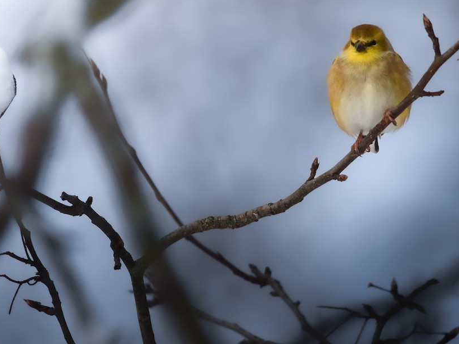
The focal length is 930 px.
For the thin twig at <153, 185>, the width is 3 millimeters.
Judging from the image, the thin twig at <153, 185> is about 167 millimeters long.
